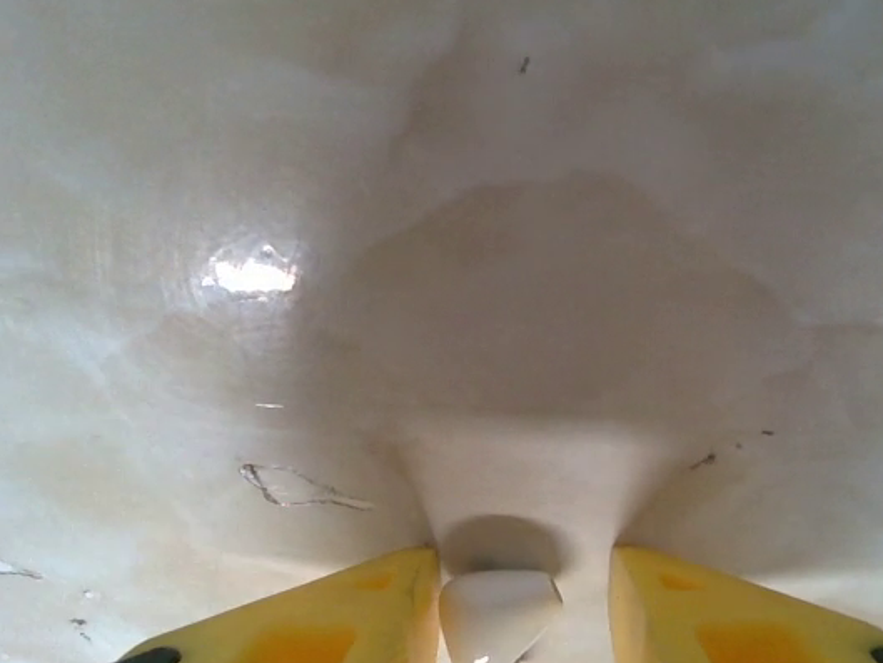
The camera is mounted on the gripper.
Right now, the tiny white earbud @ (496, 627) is 8 mm from the gripper tips.
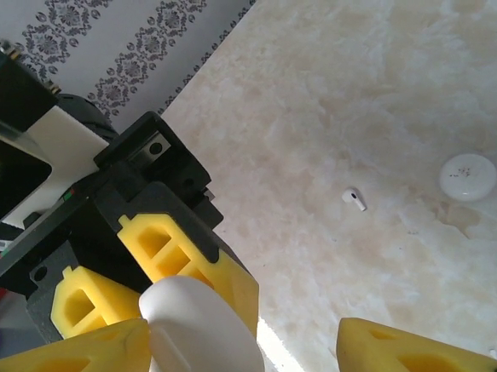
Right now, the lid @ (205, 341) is 13 mm from the gripper tips.
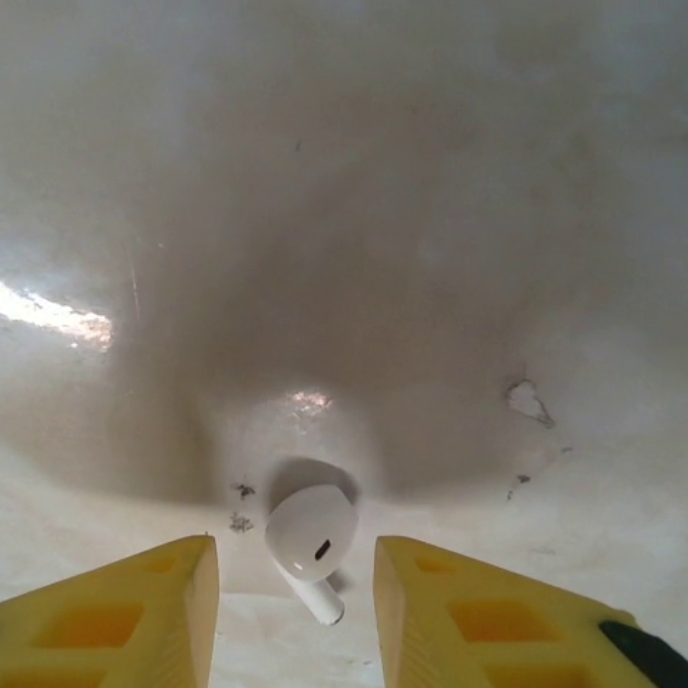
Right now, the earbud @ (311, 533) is 5 mm from the gripper tips.
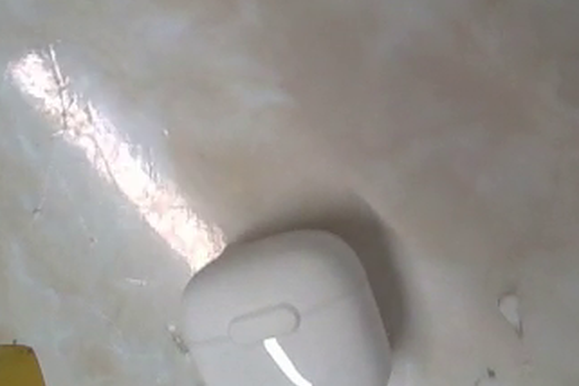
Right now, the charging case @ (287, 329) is 68 mm from the gripper tips.
